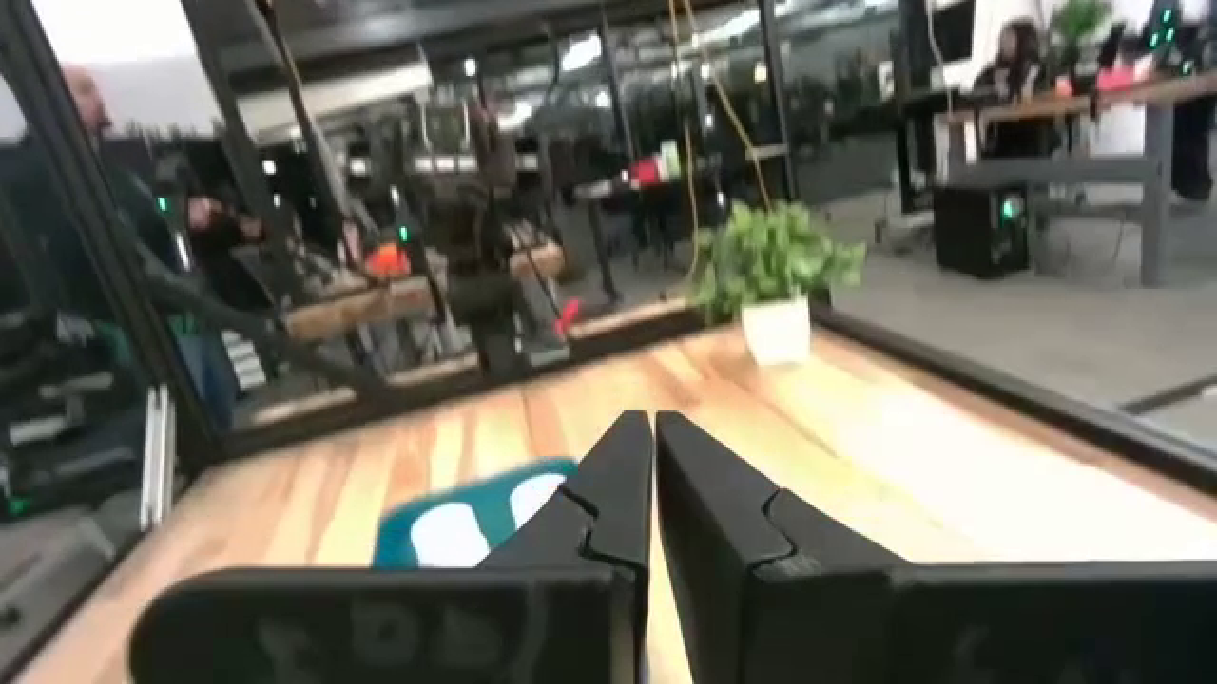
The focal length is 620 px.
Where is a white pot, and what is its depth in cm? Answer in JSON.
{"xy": [774, 322], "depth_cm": 60.8}
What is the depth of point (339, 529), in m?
0.505
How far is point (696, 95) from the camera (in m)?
4.014
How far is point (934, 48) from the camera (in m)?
3.681
